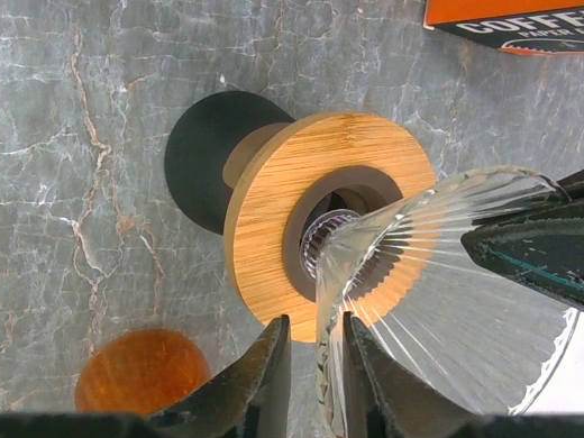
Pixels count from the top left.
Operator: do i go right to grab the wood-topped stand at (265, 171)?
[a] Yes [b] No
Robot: b
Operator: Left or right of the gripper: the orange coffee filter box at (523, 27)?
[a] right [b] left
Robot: a
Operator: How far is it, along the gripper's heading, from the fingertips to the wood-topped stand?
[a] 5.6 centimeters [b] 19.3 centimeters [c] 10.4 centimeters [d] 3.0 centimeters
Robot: a
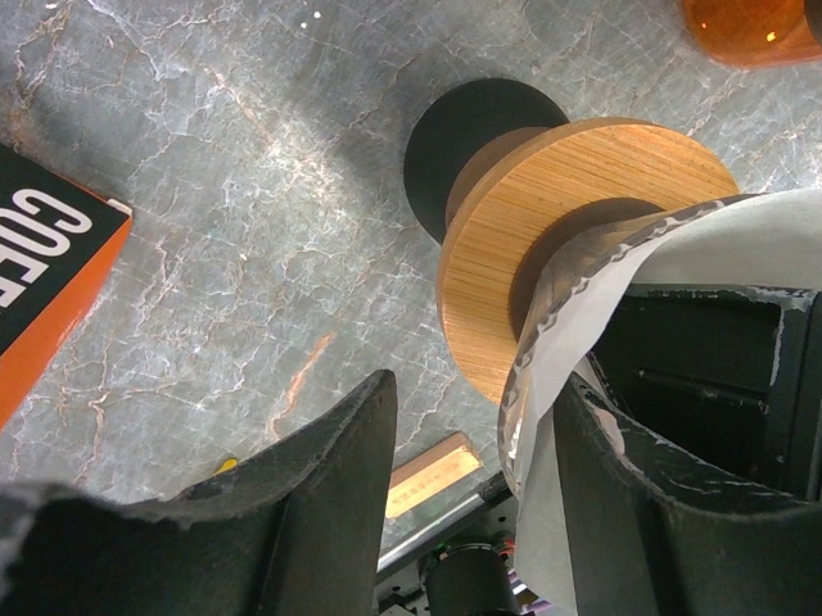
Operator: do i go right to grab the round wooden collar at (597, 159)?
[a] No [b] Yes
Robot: b
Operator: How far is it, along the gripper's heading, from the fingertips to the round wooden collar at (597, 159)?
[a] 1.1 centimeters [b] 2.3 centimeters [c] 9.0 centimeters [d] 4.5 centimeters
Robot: d
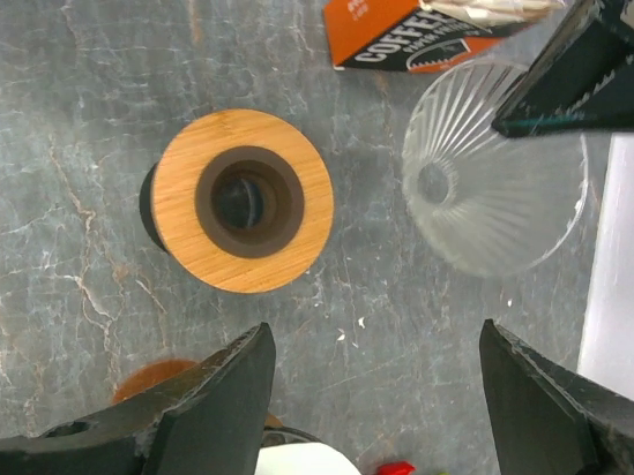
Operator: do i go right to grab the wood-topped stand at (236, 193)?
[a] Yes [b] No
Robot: b
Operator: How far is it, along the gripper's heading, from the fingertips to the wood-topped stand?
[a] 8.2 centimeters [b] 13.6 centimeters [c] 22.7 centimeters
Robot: b
